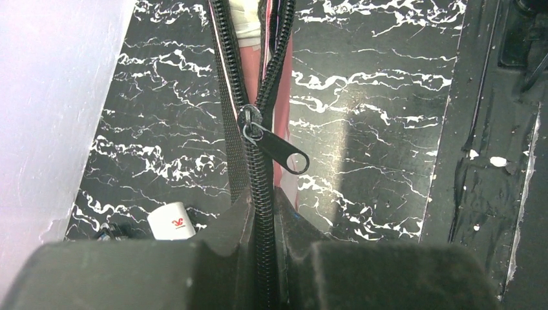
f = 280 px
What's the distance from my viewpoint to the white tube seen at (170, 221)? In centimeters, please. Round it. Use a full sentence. The range from the camera to the white tube seen at (170, 221) is 47 centimeters.
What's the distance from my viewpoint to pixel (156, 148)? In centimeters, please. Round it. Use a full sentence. The range from the camera to pixel (156, 148) is 58 centimeters.
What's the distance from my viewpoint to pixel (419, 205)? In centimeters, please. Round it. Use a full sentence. The range from the camera to pixel (419, 205) is 39 centimeters.
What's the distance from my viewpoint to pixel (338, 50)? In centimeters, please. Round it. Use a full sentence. The range from the camera to pixel (338, 50) is 47 centimeters.
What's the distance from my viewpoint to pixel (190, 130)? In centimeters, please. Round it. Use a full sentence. The range from the camera to pixel (190, 130) is 56 centimeters.
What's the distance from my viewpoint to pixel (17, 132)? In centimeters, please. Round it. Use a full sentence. The range from the camera to pixel (17, 132) is 54 centimeters.
